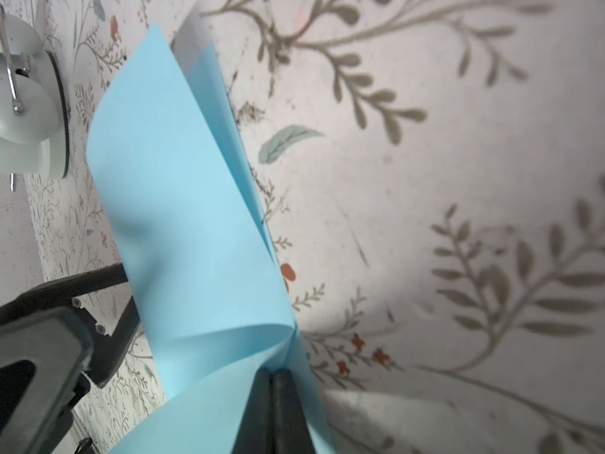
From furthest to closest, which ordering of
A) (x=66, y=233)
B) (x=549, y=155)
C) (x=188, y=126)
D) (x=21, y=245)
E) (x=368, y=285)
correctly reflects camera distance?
1. (x=21, y=245)
2. (x=66, y=233)
3. (x=188, y=126)
4. (x=368, y=285)
5. (x=549, y=155)

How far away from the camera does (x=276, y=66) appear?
0.262 ft

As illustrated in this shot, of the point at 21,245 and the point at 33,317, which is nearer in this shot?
the point at 33,317

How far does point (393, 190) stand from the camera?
0.213 ft

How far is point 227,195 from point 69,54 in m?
0.223

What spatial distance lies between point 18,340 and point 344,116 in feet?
0.367

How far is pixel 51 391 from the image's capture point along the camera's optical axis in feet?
0.257

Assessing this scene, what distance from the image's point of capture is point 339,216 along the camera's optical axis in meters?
0.074

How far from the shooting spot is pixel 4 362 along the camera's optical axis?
75mm

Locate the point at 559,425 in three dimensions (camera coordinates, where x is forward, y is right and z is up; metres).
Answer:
(0.053, 0.045, -0.033)

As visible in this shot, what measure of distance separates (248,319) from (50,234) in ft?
1.507

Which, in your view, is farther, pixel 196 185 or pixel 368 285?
pixel 196 185

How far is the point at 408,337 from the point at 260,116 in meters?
0.070

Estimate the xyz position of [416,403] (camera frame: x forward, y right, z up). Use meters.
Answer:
(0.069, 0.027, -0.039)

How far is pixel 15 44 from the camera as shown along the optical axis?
202 millimetres

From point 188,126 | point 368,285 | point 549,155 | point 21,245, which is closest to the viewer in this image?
point 549,155

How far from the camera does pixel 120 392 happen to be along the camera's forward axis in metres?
0.245

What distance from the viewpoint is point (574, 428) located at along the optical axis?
52 mm

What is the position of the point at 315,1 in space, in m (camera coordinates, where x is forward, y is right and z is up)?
(0.069, 0.003, 0.052)

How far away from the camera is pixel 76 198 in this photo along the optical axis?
0.251m

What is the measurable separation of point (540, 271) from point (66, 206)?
0.382 meters

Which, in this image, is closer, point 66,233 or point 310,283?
point 310,283
